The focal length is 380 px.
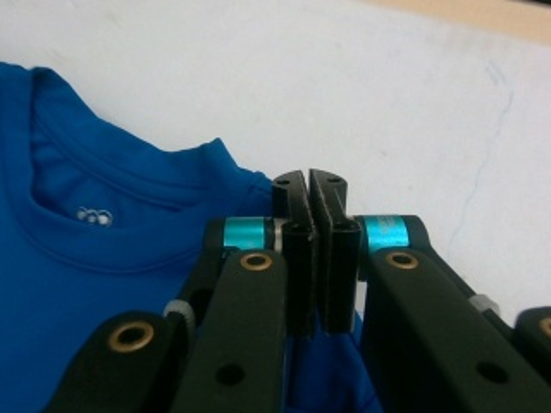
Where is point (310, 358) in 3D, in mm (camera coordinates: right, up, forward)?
(10, -44, 107)

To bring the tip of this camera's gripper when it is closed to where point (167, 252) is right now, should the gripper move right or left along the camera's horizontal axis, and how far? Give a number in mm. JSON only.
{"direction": "left", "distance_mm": 49}

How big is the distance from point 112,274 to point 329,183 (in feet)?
0.314

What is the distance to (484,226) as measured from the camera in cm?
16.3

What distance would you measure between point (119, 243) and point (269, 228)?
0.298 feet

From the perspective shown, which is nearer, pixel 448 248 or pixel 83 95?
pixel 448 248

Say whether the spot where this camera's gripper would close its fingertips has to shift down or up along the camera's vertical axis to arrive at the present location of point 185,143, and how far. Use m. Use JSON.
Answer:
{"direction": "up", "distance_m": 0.041}

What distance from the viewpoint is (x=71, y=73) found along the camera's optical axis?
0.250m

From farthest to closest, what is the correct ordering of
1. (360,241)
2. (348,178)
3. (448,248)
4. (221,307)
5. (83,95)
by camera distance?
(83,95) → (348,178) → (448,248) → (360,241) → (221,307)

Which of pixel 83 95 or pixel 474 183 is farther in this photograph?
pixel 83 95

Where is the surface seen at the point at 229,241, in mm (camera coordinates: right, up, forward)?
(-11, -8, 89)

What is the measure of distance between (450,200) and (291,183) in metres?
0.093

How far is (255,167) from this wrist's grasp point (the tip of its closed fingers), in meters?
0.085

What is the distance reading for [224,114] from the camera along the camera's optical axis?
0.214 metres

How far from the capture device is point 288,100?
21.6 cm

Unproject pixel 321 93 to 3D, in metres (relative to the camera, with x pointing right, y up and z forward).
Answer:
(0.026, 0.065, 0.217)

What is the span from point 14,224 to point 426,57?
23.9cm

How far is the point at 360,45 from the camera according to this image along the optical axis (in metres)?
0.239

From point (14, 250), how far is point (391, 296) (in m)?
0.166

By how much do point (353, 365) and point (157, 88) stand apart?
0.198 metres

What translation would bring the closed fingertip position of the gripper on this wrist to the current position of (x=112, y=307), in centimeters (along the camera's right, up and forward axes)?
(-6.7, -3.1, 2.6)

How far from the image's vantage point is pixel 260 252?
7.7 centimetres

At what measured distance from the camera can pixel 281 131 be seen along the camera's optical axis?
8.00 inches

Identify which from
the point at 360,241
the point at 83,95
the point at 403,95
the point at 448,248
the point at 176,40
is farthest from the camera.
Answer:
the point at 176,40

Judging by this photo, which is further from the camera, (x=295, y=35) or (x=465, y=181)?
(x=295, y=35)

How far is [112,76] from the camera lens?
24.4cm

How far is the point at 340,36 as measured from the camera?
0.246m
